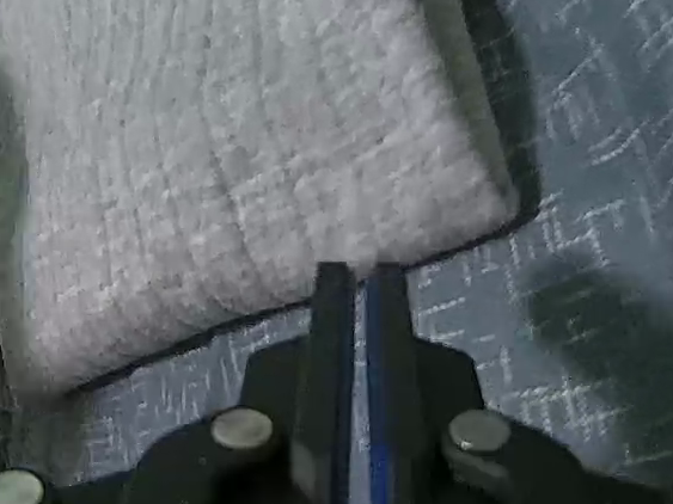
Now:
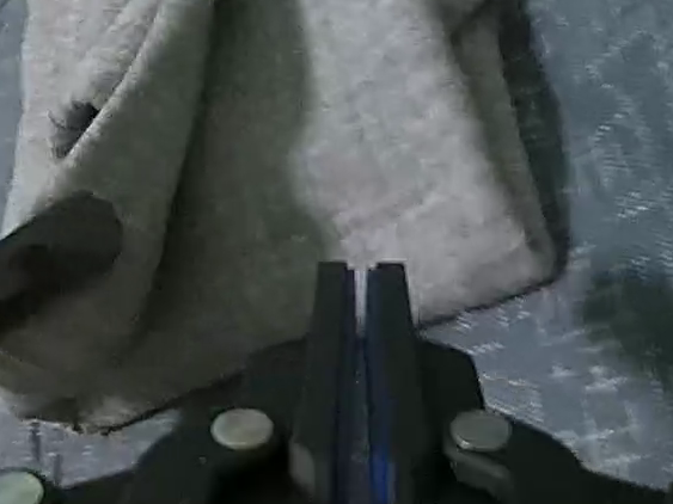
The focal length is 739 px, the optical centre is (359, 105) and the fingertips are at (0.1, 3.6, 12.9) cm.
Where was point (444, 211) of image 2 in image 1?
[404, 148]
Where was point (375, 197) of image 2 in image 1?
[333, 138]
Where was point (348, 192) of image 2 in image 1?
[304, 134]
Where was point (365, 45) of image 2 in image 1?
out of view
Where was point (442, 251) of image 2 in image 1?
[401, 189]
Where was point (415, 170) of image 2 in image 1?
[375, 107]
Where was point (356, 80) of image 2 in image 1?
[321, 24]
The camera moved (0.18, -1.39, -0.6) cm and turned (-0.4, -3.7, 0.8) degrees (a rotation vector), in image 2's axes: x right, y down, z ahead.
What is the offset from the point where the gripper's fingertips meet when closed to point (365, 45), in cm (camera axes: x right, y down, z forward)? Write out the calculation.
Match in image 1: out of view, so can't triangulate
Estimated depth ≈ 18.5 cm
Right of the camera = (x - centre x) · depth / focal length = (365 - 359) · 18.5 / 739 = 0.2 cm
Down from the camera = (y - centre y) · depth / focal length = (45 - 105) · 18.5 / 739 = -1.5 cm
From the fingertips = (right, down, depth) - fingertips = (0.2, -1.5, 18.5) - (0.1, 3.6, 12.9) = (0.1, -5.1, 5.6) cm
Between the fingers? no
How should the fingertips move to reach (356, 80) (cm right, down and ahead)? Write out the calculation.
Match in image 1: (321, 24)
Lens distortion: small
With the camera's turn undone = (321, 24) rotated by (0.4, 3.7, -0.8) degrees = (368, 19)
Parallax in y = 19 - 80 = -61 px
Pixels from centre = 19 - 105 = -86 px
Depth = (focal length · move down - pixels from centre · move ahead) / parallax = (739 · (-1.39) - (-86) · (-0.6)) / (-61) = (-1027.21 - 51.6) / (-61) = -1078.81 / (-61) = 17.7 cm
Right of the camera = (x - centre x) · depth / focal length = (356 - 359) · 17.7 / 739 = -0.1 cm
Down from the camera = (y - centre y) · depth / focal length = (80 - 105) · 17.7 / 739 = -0.6 cm
From the fingertips = (right, down, depth) - fingertips = (-0.1, -0.6, 17.7) - (0.1, 3.6, 12.9) = (-0.2, -4.2, 4.8) cm
Between the fingers? no
